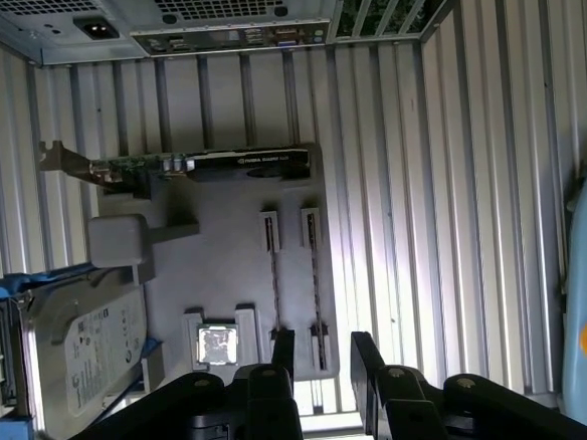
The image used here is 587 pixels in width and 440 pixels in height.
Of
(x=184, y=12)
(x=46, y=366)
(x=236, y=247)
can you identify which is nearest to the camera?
(x=46, y=366)

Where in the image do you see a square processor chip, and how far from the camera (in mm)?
(216, 345), 351 mm

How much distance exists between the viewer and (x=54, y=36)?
0.327 meters

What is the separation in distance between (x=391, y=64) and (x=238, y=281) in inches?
9.52

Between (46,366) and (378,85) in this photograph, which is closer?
(46,366)

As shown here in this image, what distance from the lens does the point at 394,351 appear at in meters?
0.370

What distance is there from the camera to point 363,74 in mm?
361

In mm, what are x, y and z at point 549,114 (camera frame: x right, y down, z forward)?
(238, -99, 365)

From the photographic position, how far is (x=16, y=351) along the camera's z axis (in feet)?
0.699

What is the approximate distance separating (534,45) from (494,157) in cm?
11.0

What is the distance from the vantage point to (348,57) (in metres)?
0.361

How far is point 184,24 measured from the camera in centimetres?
29.7

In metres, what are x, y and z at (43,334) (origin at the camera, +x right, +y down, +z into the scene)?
(-0.143, 0.065, 0.225)

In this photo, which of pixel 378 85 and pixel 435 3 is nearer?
pixel 435 3

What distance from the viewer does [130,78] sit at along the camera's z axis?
0.362 meters

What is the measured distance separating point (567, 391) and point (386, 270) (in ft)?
0.609

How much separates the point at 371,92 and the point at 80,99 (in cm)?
26.6

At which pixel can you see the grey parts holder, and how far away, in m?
[226,267], 0.359 m

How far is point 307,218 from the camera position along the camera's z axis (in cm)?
34.1
